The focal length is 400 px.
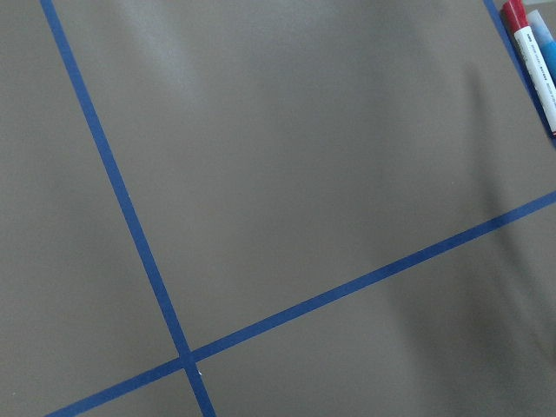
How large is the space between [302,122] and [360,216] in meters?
0.10

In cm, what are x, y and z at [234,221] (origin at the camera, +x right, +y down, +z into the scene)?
(-3.9, 1.0, 35.8)

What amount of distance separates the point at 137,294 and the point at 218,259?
2.92 inches

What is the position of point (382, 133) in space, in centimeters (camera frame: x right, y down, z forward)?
(9.8, -7.2, 37.8)

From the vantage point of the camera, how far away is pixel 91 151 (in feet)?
1.16

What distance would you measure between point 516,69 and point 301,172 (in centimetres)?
24.0

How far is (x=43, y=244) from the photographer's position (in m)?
0.34

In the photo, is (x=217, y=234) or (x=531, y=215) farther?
(x=531, y=215)

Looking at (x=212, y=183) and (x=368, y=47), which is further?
(x=368, y=47)

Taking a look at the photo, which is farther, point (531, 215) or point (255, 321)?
point (531, 215)

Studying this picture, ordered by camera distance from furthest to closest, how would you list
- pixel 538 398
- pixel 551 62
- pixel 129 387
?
1. pixel 551 62
2. pixel 538 398
3. pixel 129 387

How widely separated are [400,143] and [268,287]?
0.18 m

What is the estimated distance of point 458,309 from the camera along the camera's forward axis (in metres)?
0.37

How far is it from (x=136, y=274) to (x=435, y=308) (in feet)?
0.88

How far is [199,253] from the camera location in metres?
0.35

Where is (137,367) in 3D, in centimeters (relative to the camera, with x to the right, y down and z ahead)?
(-11.8, 13.2, 34.0)

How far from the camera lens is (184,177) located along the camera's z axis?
0.36 m

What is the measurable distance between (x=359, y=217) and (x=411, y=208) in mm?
50

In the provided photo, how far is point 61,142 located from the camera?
352 millimetres

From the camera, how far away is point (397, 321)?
1.187 ft

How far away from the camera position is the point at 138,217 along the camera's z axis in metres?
0.35

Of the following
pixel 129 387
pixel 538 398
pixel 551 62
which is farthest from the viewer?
pixel 551 62

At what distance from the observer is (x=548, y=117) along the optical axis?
0.39 metres
